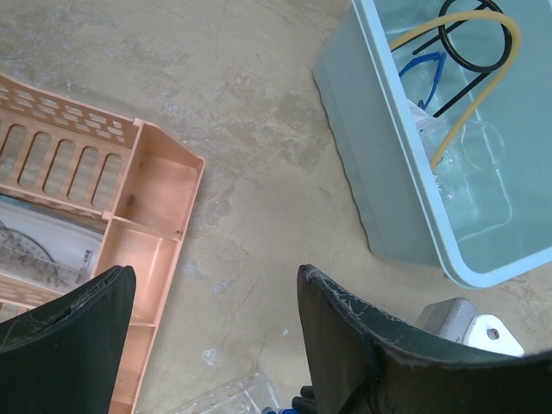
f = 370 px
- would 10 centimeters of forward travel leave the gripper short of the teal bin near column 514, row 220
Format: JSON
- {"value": true}
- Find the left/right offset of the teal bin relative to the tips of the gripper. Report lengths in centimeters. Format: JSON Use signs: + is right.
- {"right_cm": 33.2}
